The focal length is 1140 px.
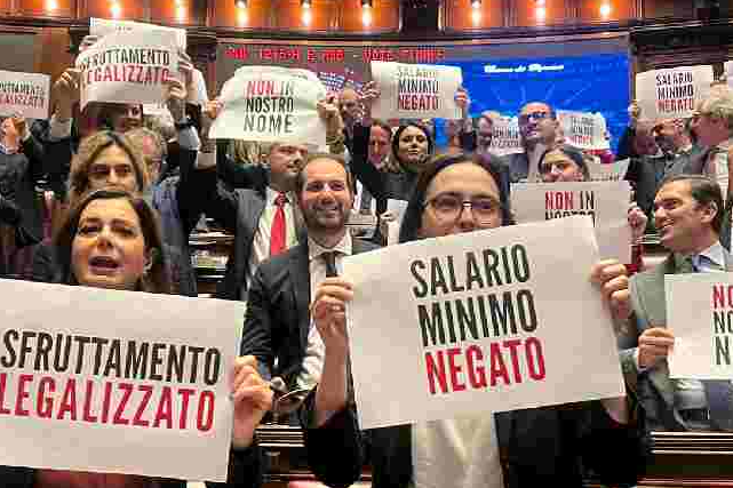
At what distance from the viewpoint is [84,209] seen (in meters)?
2.23

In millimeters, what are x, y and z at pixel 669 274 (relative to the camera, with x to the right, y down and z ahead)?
(770, 78, 2934)

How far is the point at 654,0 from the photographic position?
11.7 metres

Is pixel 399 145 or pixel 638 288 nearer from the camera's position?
pixel 638 288

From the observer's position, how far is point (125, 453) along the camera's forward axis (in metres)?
1.83

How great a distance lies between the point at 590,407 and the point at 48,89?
5262mm

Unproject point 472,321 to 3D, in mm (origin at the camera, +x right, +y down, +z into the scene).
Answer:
(173, 126, 1870)

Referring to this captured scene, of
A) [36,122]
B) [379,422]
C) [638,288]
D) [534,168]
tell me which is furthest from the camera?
[534,168]

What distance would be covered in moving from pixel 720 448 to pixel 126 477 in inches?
43.5

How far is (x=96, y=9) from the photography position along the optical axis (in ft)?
38.5

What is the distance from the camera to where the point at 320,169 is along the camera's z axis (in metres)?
3.32

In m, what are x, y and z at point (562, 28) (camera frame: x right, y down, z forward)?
(2.02, -2.23, 11.83)

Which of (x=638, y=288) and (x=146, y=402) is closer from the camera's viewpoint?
(x=146, y=402)

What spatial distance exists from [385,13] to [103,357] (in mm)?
10540

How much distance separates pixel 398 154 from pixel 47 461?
12.3 feet

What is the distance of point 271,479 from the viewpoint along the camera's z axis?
7.33 feet

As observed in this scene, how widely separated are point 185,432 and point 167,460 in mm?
53

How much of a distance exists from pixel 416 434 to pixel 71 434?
0.59m

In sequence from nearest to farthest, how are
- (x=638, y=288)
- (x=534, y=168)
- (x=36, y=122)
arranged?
(x=638, y=288) < (x=36, y=122) < (x=534, y=168)

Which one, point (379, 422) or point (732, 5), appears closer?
point (379, 422)

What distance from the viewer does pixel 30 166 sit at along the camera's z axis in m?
4.68

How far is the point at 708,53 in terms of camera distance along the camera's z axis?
38.4 feet

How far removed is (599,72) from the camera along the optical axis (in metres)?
11.7
